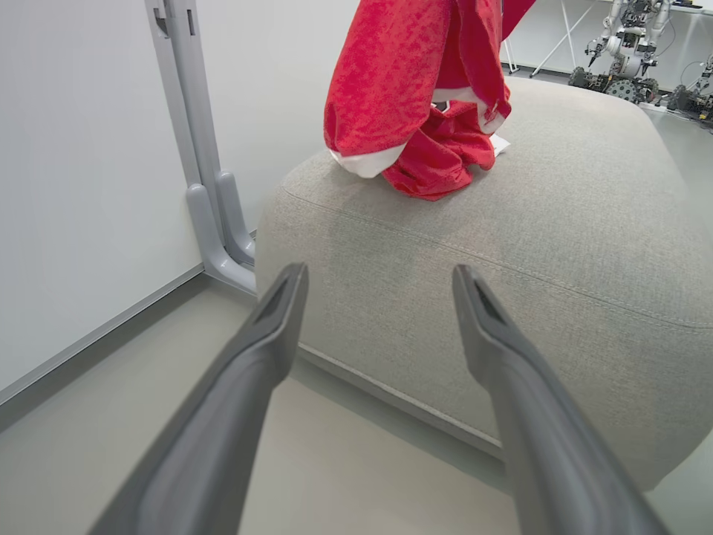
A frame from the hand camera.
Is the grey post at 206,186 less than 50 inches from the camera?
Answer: Yes
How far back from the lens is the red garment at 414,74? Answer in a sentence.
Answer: The red garment at 414,74 has a depth from the camera of 10.2 inches.
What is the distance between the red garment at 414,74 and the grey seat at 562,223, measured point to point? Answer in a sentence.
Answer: The red garment at 414,74 and the grey seat at 562,223 sit about 8.9 inches from each other.
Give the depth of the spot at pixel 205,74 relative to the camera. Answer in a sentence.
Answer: The spot at pixel 205,74 has a depth from the camera of 23.5 inches.
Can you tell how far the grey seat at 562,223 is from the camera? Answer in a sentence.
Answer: The image puts the grey seat at 562,223 at a depth of 14.5 inches.
